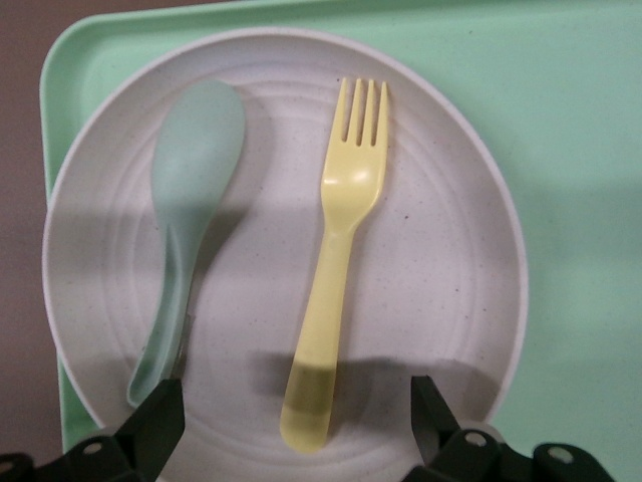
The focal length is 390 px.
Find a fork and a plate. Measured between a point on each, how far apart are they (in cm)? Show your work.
Fork: at (335, 261), depth ~ 15.8 cm
Plate: at (451, 301), depth ~ 15.9 cm
Gap in the image plane ~ 5.1 cm
Depth gap = 15.9 - 15.8 = 0.1 cm
Straight-line distance = sqrt(gap in the image plane**2 + depth gap**2) = sqrt(5.1**2 + 0.1**2) = 5.1 cm
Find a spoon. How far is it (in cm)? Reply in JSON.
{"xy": [186, 222], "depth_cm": 15.6}
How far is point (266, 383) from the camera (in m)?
0.178
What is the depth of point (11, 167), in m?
0.205
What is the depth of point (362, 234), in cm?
16.3
